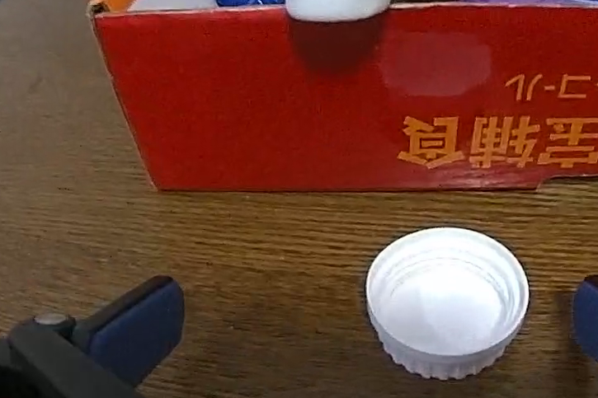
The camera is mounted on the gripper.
Between the red cardboard box at (422, 95) and the white jar lid at (445, 292), the one that lies farther from the camera is the red cardboard box.
The physical width of the white jar lid at (445, 292) comes out to 0.04 m.
